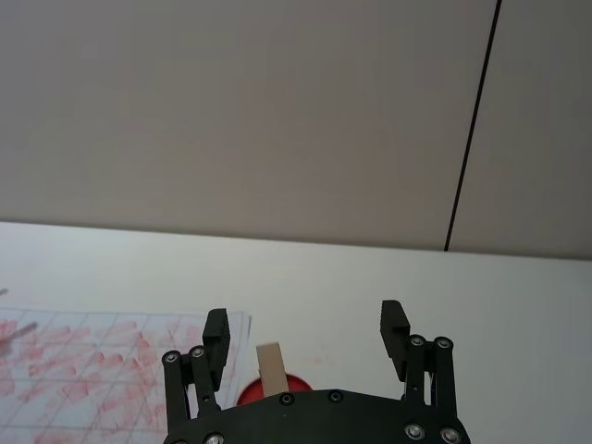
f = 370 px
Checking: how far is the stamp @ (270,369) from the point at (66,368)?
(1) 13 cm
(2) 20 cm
(2)
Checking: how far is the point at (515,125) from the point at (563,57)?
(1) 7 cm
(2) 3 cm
(1)
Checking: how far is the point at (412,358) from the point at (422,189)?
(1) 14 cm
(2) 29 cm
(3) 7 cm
(2)
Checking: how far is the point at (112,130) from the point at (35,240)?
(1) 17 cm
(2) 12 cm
(1)
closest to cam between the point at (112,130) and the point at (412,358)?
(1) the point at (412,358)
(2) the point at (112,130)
(1)
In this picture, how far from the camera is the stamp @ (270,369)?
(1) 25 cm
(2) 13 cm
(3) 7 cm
(1)
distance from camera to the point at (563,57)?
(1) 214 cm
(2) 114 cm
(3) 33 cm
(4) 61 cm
(3)
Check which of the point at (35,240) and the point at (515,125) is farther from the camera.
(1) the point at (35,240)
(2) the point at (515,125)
(1)
